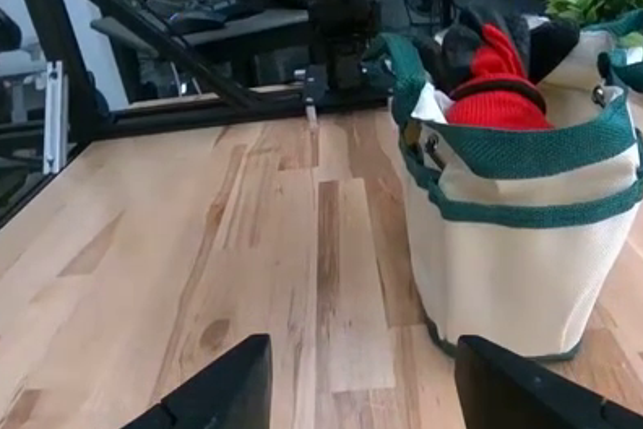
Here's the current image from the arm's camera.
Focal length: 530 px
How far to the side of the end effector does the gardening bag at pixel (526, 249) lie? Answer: 7.9 cm to the right
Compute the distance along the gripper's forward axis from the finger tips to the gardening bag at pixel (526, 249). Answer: 12.6 cm
